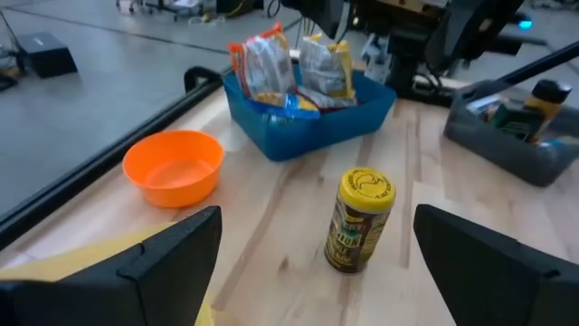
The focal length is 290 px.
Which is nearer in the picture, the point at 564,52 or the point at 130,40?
the point at 564,52

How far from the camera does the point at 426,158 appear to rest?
18.77 inches

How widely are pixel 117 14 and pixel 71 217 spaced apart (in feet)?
15.843

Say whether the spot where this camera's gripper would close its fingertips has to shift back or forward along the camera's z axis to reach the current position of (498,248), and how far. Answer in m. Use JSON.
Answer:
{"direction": "back", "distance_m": 0.040}

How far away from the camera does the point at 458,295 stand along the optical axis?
0.083 metres

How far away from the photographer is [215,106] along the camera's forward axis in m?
0.560

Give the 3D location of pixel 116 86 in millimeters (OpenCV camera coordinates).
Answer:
(-1484, -670, 2454)

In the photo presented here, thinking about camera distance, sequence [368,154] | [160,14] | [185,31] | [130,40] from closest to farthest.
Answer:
1. [368,154]
2. [130,40]
3. [185,31]
4. [160,14]

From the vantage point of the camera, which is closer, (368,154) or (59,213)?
(59,213)

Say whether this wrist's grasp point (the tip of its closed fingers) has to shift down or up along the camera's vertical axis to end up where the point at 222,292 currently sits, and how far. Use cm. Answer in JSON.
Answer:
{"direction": "down", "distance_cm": 10.3}

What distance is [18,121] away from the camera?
1.965 metres

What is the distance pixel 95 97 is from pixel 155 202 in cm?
244.6

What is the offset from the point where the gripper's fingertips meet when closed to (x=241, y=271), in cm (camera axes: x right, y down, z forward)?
(-6.2, 8.9, 19.1)

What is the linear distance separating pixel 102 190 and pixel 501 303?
1.384 feet

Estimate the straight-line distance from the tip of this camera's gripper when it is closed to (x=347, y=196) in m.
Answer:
0.143

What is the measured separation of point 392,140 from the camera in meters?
0.509

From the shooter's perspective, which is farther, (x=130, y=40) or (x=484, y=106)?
(x=130, y=40)

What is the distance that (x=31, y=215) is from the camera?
31.8 centimetres

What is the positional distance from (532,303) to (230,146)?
43.5 cm

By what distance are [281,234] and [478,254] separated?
0.910ft

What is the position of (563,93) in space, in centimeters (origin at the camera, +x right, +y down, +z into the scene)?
(41.5, -11.0, 44.4)

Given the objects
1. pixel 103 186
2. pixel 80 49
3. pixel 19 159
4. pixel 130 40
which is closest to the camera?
pixel 103 186

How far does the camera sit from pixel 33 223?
1.054 feet

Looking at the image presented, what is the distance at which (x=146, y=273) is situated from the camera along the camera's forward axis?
6.1cm

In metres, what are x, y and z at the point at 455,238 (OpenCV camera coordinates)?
(0.046, 0.021, 0.083)

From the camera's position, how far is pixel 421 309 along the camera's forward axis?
0.922ft

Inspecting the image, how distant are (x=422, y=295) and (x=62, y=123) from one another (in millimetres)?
2428
